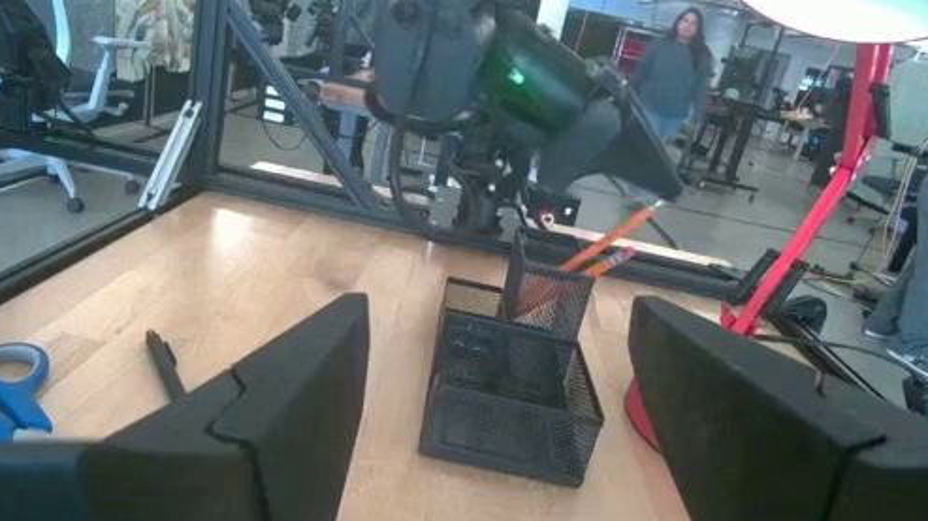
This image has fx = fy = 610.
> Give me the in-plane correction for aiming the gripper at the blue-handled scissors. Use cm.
25.9 cm to the left, 16.5 cm down
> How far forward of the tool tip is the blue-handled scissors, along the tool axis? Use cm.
19.4 cm
